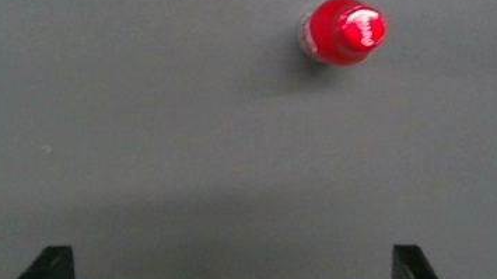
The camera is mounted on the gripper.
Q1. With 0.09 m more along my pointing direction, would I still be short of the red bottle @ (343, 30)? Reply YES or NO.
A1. YES

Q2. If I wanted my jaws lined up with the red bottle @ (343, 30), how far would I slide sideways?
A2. 2.5 in to the right.

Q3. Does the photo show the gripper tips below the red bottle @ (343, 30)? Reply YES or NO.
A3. YES.

